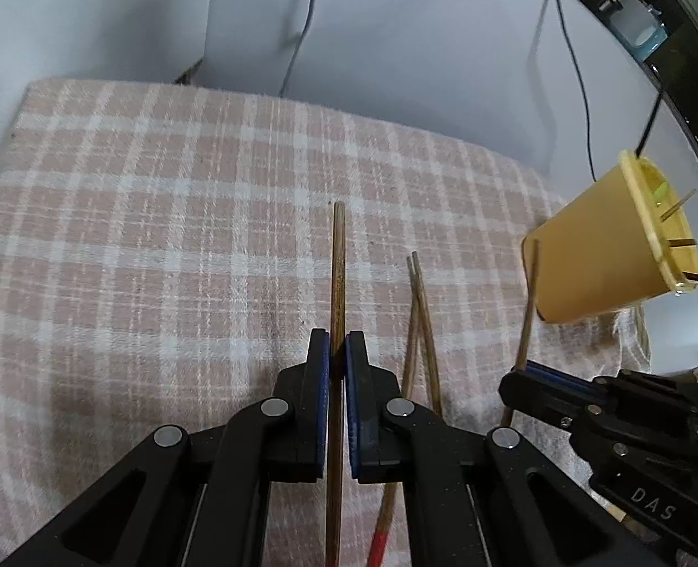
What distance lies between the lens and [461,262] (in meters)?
0.24

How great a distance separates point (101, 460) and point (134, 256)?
0.12 meters

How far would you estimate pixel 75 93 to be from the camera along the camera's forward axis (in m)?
0.16

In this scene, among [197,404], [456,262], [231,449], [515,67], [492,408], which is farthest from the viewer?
[515,67]

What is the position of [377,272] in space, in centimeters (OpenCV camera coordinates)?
(1.8, -0.7, 21.8)

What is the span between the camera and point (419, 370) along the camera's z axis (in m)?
0.21

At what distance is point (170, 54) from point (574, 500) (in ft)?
1.39

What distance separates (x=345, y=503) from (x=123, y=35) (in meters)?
0.38

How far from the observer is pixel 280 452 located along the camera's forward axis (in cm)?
6.8

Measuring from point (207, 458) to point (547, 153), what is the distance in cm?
47.7

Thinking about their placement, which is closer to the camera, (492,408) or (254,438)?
(254,438)

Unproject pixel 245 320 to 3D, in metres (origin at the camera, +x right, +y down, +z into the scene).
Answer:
(-0.056, 0.021, 0.179)

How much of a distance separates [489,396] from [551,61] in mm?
345

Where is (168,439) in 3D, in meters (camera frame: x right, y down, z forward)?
(-0.040, 0.036, 0.063)

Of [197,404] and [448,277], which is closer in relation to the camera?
[197,404]

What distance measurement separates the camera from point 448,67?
32.7cm

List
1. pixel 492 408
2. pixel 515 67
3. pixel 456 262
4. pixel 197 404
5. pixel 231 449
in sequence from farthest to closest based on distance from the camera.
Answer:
1. pixel 515 67
2. pixel 456 262
3. pixel 492 408
4. pixel 197 404
5. pixel 231 449

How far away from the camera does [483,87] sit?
333 millimetres

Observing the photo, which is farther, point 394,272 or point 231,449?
point 394,272

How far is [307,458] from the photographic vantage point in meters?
0.07

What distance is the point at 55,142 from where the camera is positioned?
0.513 ft

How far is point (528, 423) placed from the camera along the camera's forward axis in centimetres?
22.2

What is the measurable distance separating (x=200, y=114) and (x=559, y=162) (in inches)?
16.85
